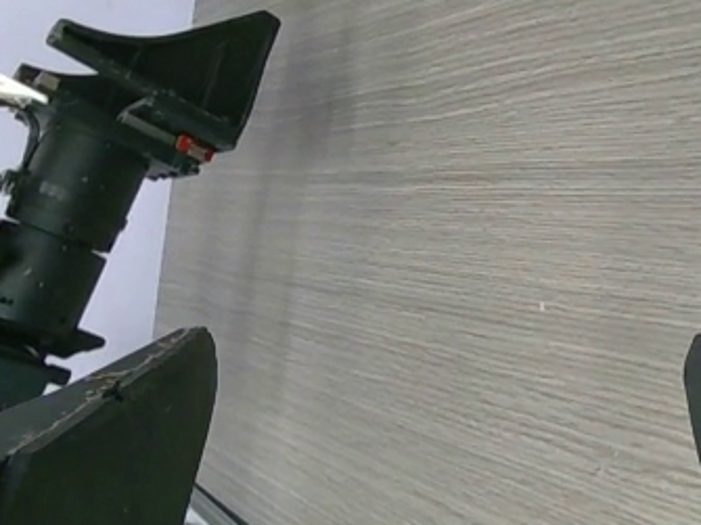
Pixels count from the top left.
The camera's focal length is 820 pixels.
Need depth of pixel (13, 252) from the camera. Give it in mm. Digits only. 435
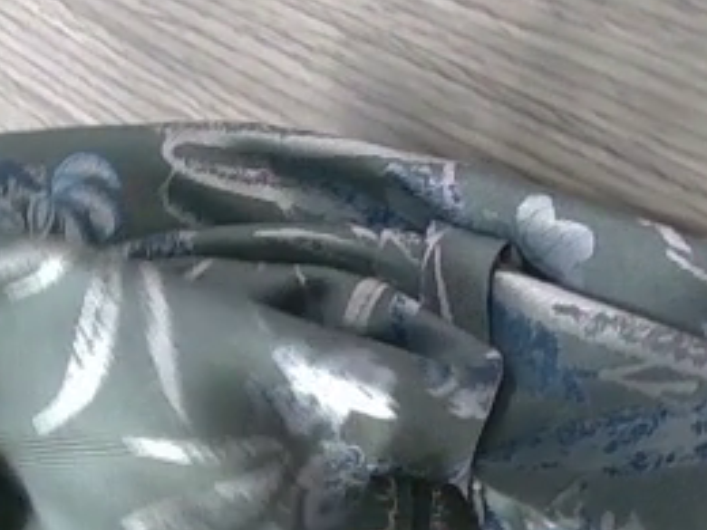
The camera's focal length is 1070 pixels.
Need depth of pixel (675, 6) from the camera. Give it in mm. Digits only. 117
